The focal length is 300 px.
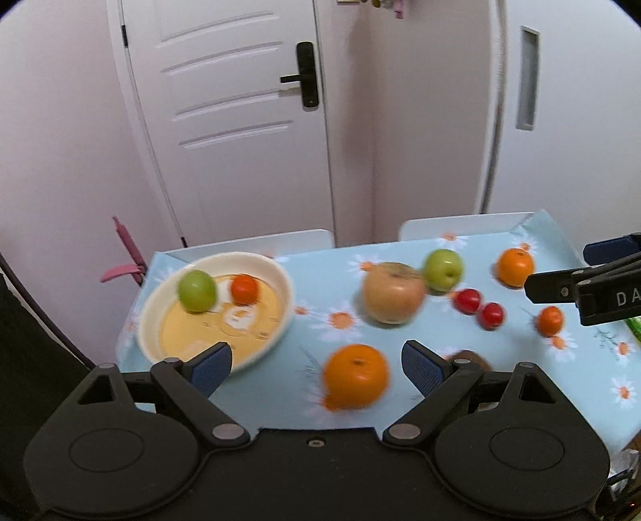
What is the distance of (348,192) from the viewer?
1334 millimetres

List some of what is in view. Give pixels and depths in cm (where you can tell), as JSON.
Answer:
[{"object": "counter", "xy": [404, 337]}, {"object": "orange", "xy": [355, 376], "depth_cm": 24.3}]

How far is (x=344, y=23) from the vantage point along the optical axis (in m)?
0.83

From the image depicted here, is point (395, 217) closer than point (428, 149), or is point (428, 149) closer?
point (428, 149)

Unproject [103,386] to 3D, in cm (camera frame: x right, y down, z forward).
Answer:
(-7.1, 3.6, 7.6)

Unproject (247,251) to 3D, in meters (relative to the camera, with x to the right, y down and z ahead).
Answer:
(-0.104, -0.038, 0.438)

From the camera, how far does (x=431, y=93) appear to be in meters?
0.56

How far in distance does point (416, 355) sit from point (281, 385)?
0.20 m

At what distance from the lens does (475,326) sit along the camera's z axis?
321 millimetres

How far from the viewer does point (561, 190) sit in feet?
1.59

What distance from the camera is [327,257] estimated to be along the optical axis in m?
0.44

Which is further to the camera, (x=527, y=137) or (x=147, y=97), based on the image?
(x=147, y=97)

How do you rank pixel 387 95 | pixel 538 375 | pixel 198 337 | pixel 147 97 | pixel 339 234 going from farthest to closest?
1. pixel 339 234
2. pixel 147 97
3. pixel 387 95
4. pixel 198 337
5. pixel 538 375

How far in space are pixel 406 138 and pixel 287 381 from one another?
778 millimetres

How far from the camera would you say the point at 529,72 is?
32.5cm

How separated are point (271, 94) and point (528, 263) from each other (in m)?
1.08

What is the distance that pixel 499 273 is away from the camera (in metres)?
0.36

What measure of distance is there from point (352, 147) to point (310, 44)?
48.2 cm
